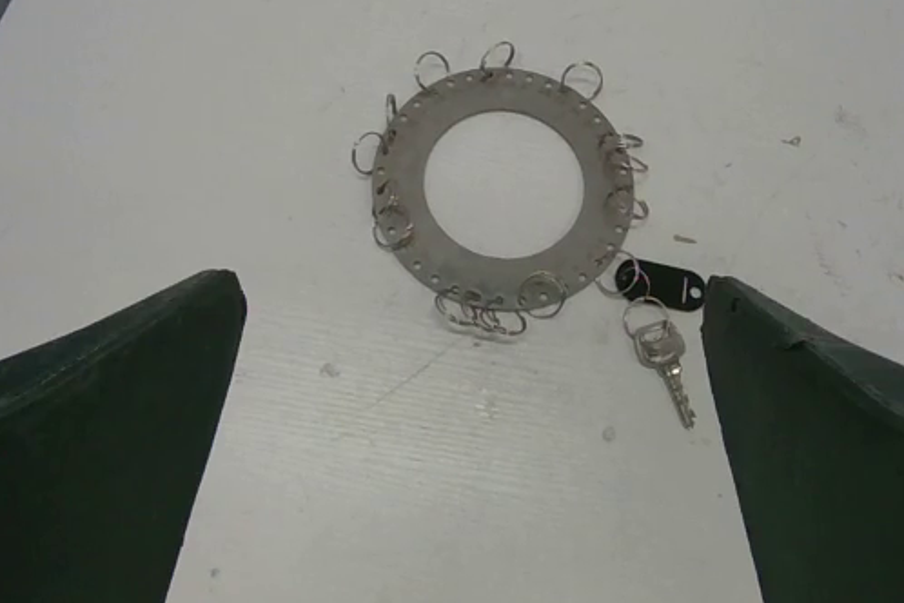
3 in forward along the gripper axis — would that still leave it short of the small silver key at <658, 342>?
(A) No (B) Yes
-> (B) Yes
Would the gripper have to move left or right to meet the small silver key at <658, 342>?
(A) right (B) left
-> (A) right
